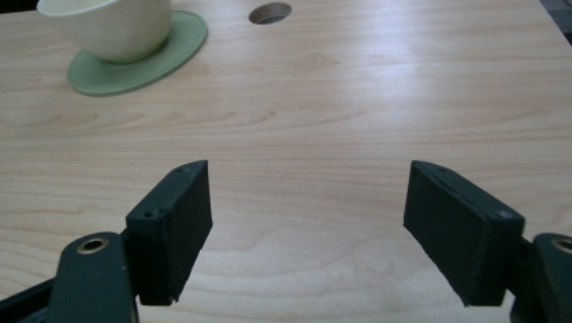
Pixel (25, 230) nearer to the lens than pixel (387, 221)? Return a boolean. false
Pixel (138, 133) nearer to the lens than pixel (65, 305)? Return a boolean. false
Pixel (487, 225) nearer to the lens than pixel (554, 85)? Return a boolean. true
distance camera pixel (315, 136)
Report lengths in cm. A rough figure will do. 21 cm
